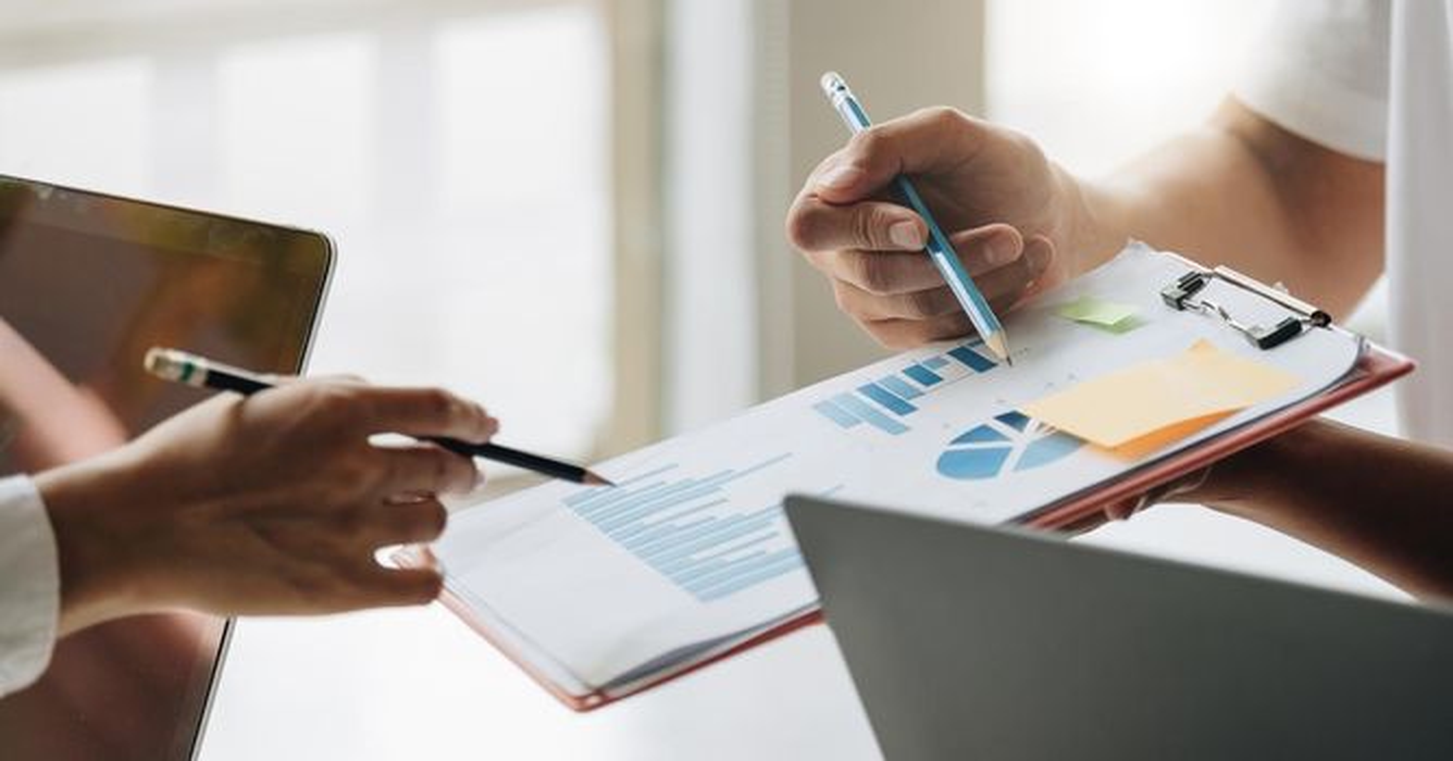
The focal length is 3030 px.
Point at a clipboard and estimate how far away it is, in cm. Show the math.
Pixel: (1079, 503)
Opposite edges: (540, 685), (1375, 346)
Size in the image = sqrt((1375 - 540)**2 + (685 - 346)**2) = 901 px
Physical size ~ 27.3 cm
Distance from the camera = focal length * physical size / size in the image = 3030 * 27.3 / 901 = 91.8 cm
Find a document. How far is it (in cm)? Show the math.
Pixel: (858, 448)
Opposite edges: (466, 612), (1347, 338)
Size in the image = sqrt((1347 - 466)**2 + (612 - 338)**2) = 923 px
Physical size ~ 28.9 cm
Distance from the camera = focal length * physical size / size in the image = 3030 * 28.9 / 923 = 94.9 cm
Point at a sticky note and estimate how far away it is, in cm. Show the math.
Pixel: (1162, 398)
Opposite edges: (1025, 414), (1293, 375)
Size in the image = sqrt((1293 - 1025)**2 + (414 - 375)**2) = 271 px
Physical size ~ 8.5 cm
Distance from the camera = focal length * physical size / size in the image = 3030 * 8.5 / 271 = 95.0 cm
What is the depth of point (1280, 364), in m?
0.96
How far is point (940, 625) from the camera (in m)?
0.79
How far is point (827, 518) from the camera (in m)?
0.78
